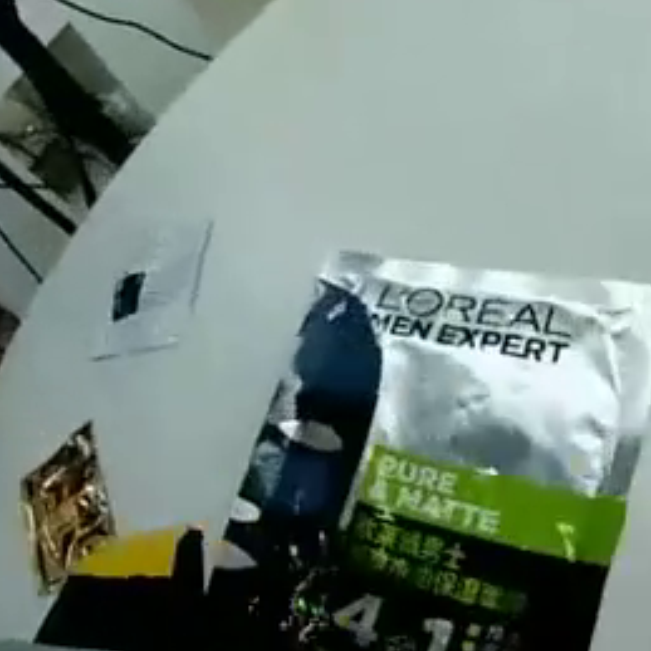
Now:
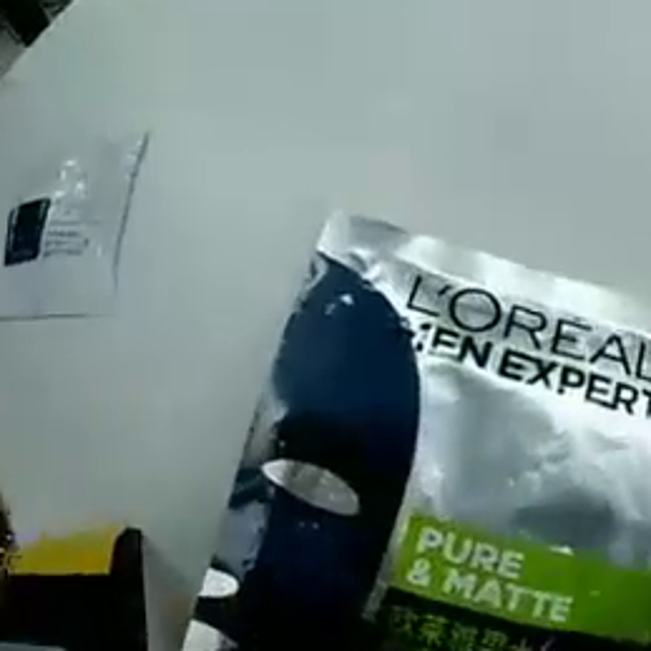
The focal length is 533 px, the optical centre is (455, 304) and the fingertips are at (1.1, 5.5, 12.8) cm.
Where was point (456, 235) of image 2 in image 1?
[413, 253]
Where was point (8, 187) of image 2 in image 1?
[113, 265]
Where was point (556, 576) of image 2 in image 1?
[484, 492]
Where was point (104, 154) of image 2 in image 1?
[182, 234]
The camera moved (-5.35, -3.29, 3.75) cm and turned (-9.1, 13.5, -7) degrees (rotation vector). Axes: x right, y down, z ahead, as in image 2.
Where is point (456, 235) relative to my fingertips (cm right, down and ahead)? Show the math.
Same point in image 1: (413, 253)
Lens distortion: small
Without the rotation = (413, 253) rotated by (9.1, -13.5, 7) degrees = (291, 147)
Disparity in x = 291 - 456 = -165 px
Pixels from centre = 291 - 455 = -164 px
Depth = (focal length · move right - pixels from centre · move ahead) / disparity = (533 · (-5.35) - (-164) · 3.75) / (-165) = (-2851.55 - (-615)) / (-165) = -2236.55 / (-165) = 13.6 cm
Right of the camera = (x - centre x) · depth / focal length = (456 - 455) · 13.6 / 533 = 0.0 cm
Down from the camera = (y - centre y) · depth / focal length = (235 - 304) · 13.6 / 533 = -1.8 cm
From the fingertips = (right, down, depth) - fingertips = (0.0, -1.8, 13.6) - (1.1, 5.5, 12.8) = (-1.1, -7.3, 0.8) cm
Between the fingers? no
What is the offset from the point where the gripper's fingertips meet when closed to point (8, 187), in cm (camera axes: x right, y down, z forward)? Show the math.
Same point in image 1: (113, 265)
Lens distortion: too large to triangulate
Depth by eye ≈ 14.3 cm
Right of the camera ≈ -16.7 cm
Down from the camera ≈ -4.4 cm
From the fingertips = (right, down, depth) - fingertips = (-16.7, -4.4, 14.3) - (1.1, 5.5, 12.8) = (-17.8, -9.9, 1.5) cm
Between the fingers? no
